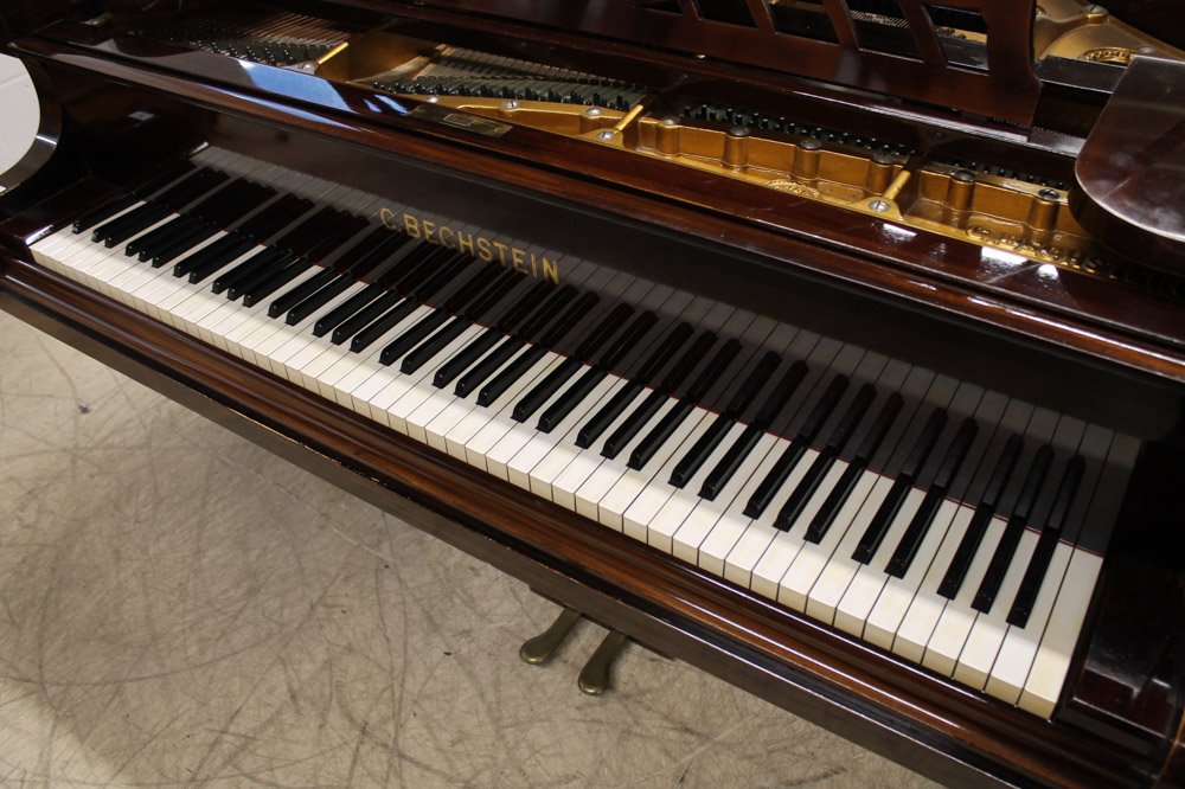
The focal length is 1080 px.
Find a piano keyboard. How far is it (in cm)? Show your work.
Position in the image: (646, 415)
Opposite edges: (90, 216), (1094, 581)
Apparent size = √((1094 − 90)² + (581 − 216)²) = 1068 px
Actual size ≈ 106.0 cm
Distance = focal length × actual size ÷ apparent size = 1080 × 106.0 ÷ 1068 = 107.2 cm
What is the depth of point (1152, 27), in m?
1.139
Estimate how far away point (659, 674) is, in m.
1.535
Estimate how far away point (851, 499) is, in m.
1.033
